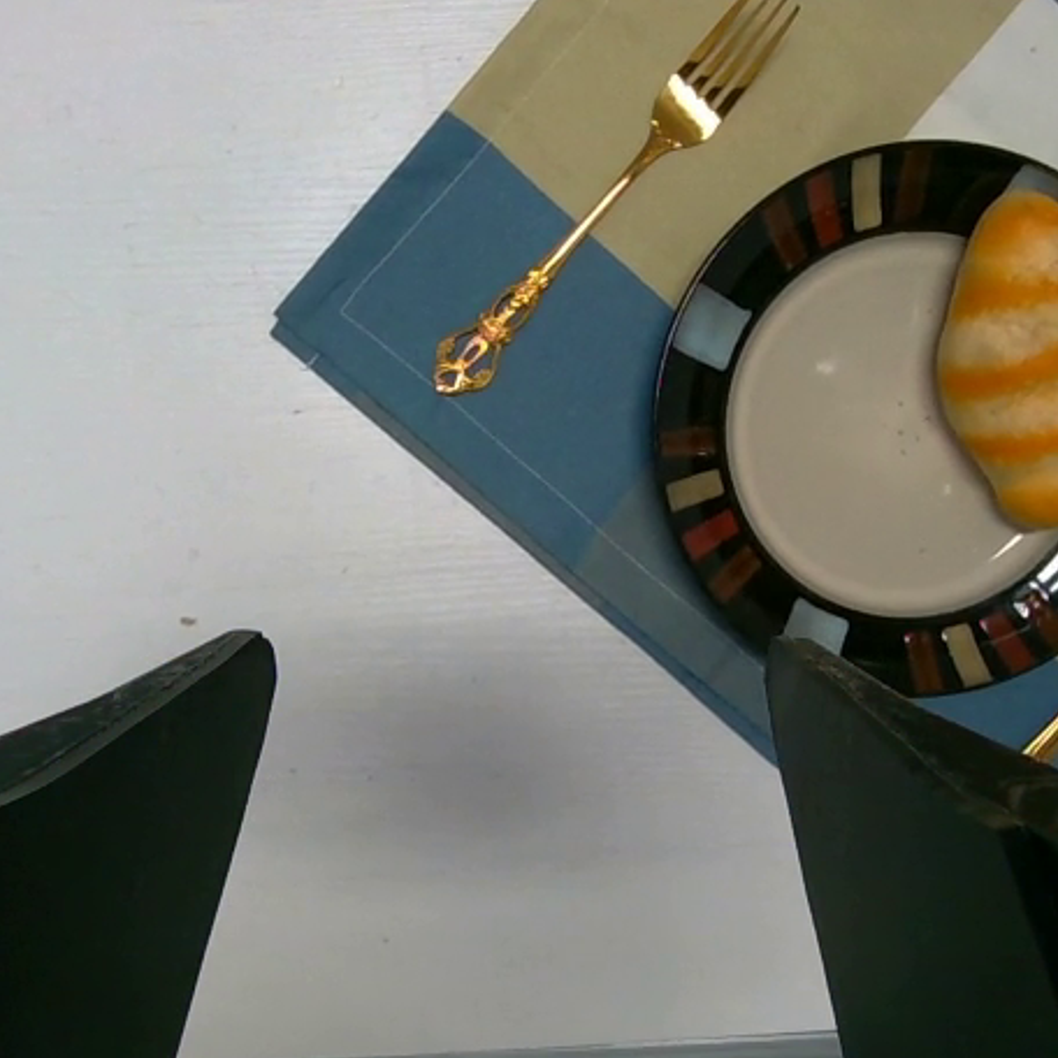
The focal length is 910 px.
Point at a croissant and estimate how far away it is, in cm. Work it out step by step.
Location: (1017, 349)
Endpoints: (1007, 193), (1031, 527)
Size in the image = sqrt((1031 - 1007)^2 + (527 - 193)^2) = 335 px
Physical size: about 13.1 cm
Distance = focal length * physical size / size in the image = 910 * 13.1 / 335 = 35.6 cm
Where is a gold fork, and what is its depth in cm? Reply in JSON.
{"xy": [701, 91], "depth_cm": 36.9}
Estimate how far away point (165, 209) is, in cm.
36.9
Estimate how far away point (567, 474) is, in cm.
38.6
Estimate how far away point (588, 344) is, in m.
0.380
